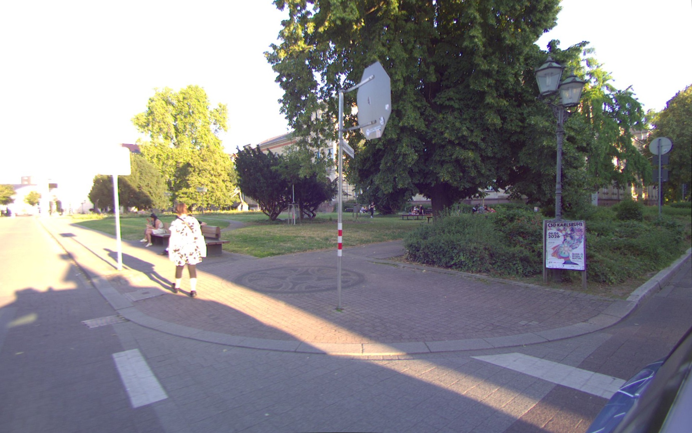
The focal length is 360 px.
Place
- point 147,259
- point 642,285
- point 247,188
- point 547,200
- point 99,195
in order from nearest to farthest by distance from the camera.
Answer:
point 642,285 < point 147,259 < point 547,200 < point 247,188 < point 99,195

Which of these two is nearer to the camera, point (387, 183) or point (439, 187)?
point (387, 183)

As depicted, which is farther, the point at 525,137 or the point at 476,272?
the point at 525,137

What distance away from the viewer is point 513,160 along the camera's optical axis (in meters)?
14.6

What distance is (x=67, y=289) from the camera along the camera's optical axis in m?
7.42

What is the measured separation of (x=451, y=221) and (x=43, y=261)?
1222 centimetres

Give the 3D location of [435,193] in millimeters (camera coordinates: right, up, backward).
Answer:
(4450, 834, -16991)

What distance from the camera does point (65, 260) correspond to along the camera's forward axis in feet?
37.6

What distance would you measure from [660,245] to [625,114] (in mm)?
34036

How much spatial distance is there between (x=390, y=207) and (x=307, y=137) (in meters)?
24.8

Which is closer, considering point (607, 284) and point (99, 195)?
point (607, 284)

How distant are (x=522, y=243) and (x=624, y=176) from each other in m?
42.4

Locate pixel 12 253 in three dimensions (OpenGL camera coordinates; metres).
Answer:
(-12.11, -1.45, -13.17)

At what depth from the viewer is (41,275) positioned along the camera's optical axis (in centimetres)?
892

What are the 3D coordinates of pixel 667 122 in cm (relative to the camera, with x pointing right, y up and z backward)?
(3729, 988, -4089)

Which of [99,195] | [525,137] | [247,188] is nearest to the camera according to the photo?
[525,137]

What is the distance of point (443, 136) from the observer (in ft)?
45.5

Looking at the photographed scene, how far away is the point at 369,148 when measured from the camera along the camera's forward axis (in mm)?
16057

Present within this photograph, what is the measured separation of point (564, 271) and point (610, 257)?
1.42m

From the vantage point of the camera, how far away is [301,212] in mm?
30719

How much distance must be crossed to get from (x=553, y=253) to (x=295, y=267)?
567cm

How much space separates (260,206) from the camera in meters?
26.5

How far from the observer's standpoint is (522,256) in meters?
7.81
